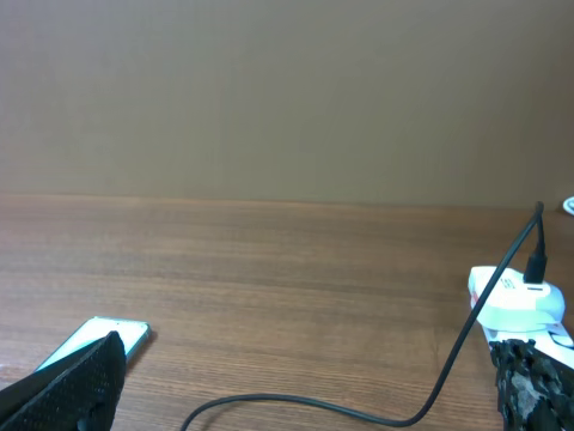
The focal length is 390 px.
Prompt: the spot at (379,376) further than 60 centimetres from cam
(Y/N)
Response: N.

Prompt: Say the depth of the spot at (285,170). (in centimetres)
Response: 63.6

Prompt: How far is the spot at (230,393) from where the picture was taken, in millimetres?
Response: 309

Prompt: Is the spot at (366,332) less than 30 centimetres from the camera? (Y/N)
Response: N.

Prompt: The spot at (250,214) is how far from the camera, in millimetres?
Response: 610

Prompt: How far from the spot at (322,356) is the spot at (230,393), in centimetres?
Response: 8.3

